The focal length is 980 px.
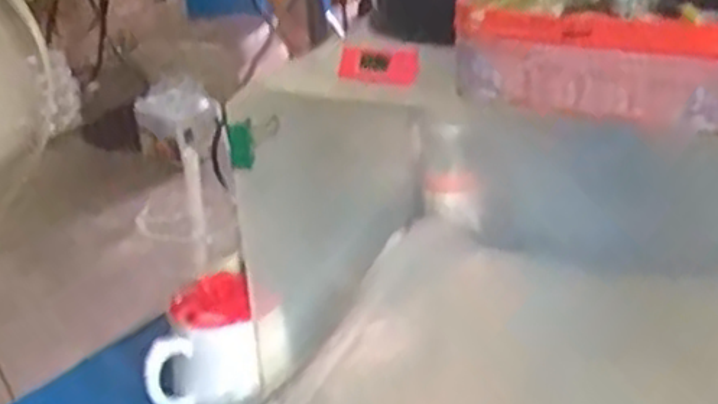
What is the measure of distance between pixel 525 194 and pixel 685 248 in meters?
0.143

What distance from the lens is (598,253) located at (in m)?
0.867

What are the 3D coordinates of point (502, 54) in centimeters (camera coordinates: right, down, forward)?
(8.0, -8.3, 55.0)

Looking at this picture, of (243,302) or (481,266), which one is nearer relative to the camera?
(243,302)

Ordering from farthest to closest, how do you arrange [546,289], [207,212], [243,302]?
[546,289] → [207,212] → [243,302]

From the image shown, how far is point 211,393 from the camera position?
2.467 feet

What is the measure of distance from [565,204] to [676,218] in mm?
93

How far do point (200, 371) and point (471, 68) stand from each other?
32.6 cm

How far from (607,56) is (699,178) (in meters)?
0.335

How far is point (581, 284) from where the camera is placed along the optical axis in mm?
880

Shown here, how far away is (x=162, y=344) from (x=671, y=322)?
425mm

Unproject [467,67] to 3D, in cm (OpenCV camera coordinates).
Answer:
(6.4, -8.0, 57.9)

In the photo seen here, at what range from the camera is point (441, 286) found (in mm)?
888

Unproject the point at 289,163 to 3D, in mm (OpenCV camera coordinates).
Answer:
(-51, -28, 717)

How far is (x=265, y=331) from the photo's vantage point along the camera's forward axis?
74.2cm

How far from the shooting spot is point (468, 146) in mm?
885

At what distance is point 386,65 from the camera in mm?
643

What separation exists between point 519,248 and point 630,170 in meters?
0.130

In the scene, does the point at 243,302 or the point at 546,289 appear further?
the point at 546,289

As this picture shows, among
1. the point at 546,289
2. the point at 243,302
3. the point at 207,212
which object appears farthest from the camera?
the point at 546,289

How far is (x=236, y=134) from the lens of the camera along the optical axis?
645 millimetres

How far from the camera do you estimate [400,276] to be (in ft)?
2.862
